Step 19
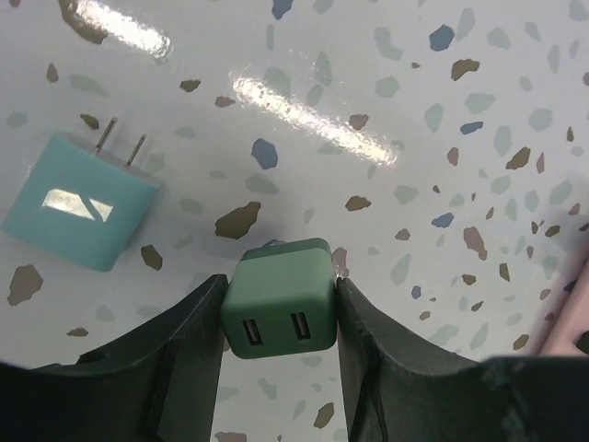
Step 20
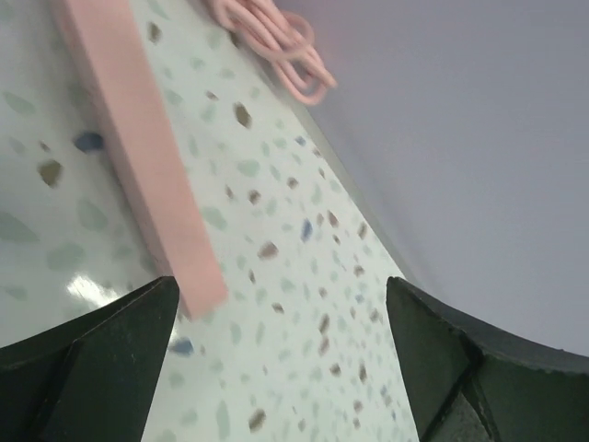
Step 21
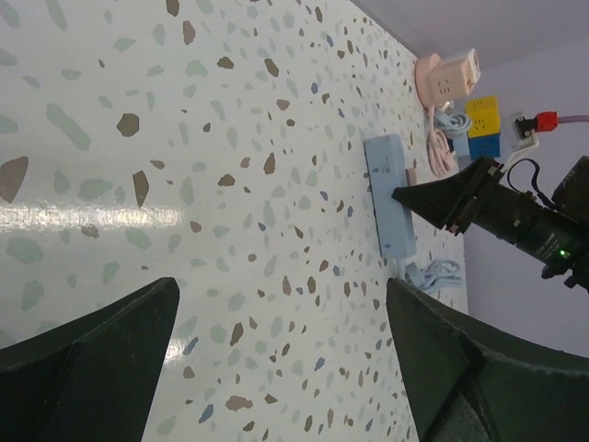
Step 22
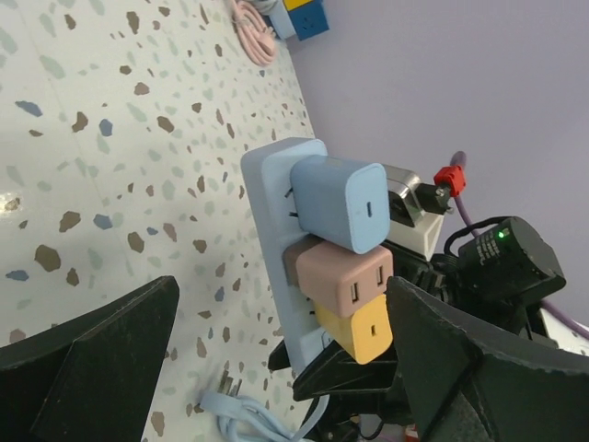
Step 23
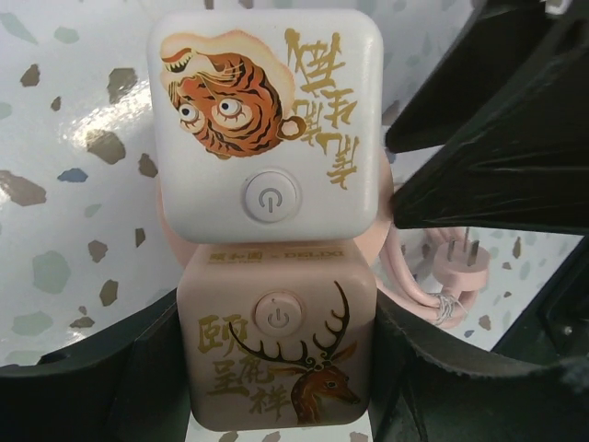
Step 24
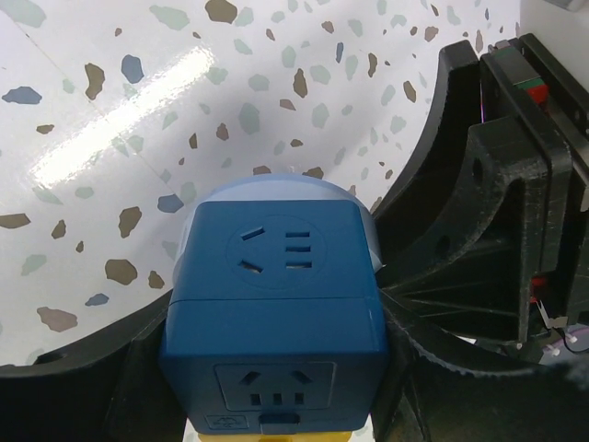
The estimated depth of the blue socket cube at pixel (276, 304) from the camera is 95 mm.
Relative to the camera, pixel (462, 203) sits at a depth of 111 mm.
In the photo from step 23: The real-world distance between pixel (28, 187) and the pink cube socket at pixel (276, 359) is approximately 143 mm.
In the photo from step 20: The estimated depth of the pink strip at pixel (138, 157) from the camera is 206 mm.
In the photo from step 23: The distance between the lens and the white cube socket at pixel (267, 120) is 83 mm.
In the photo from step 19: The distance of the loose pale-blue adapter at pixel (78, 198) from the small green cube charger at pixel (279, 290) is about 85 mm.
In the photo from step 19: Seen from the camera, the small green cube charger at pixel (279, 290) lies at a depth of 124 mm.
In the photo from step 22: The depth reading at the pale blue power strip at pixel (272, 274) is 213 mm.
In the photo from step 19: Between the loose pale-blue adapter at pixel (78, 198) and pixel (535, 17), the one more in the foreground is the loose pale-blue adapter at pixel (78, 198).
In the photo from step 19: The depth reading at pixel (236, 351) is 130 mm.
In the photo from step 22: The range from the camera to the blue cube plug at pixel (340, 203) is 163 mm.
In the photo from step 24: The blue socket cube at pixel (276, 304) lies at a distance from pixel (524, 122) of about 81 mm.
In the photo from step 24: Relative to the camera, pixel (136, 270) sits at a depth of 218 mm.
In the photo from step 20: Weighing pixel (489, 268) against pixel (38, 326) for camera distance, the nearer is pixel (38, 326).
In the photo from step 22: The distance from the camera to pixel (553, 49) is 571 mm.
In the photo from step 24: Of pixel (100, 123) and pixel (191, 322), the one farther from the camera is pixel (100, 123).
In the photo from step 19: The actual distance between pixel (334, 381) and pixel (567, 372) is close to 217 mm.
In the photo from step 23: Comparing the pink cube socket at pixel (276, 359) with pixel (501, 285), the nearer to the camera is the pink cube socket at pixel (276, 359).
